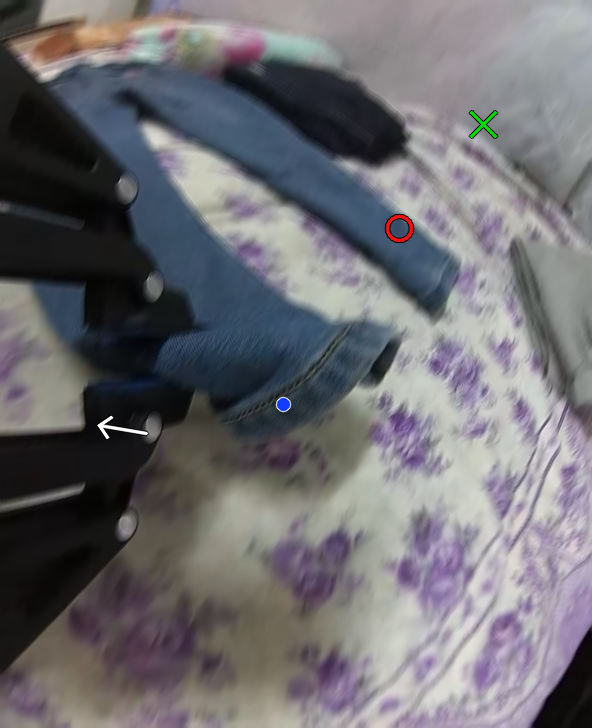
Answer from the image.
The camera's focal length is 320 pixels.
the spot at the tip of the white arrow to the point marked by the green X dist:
67.0 cm
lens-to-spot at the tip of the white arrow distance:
6.4 cm
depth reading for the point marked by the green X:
37.8 cm
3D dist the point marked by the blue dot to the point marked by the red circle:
27.4 cm
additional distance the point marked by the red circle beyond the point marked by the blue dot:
19.6 cm
